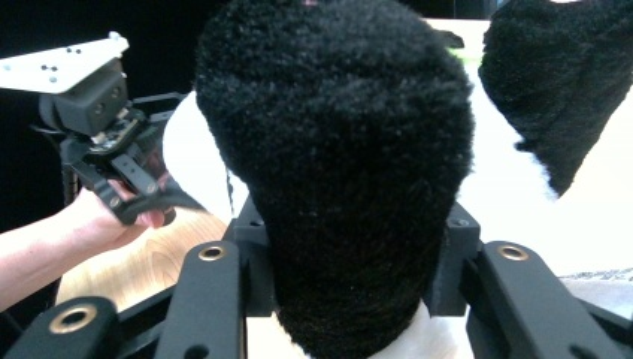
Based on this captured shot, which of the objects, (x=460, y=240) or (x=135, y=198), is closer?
(x=460, y=240)

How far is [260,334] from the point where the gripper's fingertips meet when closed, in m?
0.187

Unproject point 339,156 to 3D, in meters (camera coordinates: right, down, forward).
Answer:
(0.003, -0.003, 0.043)

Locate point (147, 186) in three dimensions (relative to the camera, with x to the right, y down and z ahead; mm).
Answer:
(-102, 4, 196)

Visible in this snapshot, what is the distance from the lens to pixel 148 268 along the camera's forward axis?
0.353m

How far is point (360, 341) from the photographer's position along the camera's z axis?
0.280 feet

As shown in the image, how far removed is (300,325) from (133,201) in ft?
0.504

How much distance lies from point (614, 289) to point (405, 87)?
0.224 meters

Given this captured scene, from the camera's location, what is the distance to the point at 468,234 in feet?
0.237

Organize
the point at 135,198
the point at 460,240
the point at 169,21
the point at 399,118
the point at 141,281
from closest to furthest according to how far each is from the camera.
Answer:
1. the point at 399,118
2. the point at 460,240
3. the point at 135,198
4. the point at 141,281
5. the point at 169,21

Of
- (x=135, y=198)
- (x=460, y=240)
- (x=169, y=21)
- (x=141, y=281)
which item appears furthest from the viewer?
(x=169, y=21)

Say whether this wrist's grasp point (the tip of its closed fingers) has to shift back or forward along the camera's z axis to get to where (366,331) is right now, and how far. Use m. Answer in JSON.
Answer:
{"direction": "back", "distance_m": 0.031}

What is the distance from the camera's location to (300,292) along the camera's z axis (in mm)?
73

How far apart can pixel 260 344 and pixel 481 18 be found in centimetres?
152.4

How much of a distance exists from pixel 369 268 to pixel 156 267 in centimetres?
35.1

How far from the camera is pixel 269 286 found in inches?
3.04

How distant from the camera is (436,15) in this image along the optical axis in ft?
4.420

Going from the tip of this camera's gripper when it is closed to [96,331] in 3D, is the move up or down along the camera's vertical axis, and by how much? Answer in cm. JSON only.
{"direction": "down", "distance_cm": 1.7}

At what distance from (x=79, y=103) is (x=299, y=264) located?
0.715 ft

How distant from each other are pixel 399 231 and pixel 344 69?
0.029m

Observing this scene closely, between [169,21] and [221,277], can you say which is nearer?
[221,277]

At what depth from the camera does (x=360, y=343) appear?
0.086 metres

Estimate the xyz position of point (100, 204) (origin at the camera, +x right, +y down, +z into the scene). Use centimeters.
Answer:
(-16.6, 1.9, 25.0)

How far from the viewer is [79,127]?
0.713 feet

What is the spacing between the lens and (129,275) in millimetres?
358

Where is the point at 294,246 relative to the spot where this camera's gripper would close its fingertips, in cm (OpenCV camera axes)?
(-1.3, 0.6, -5.2)
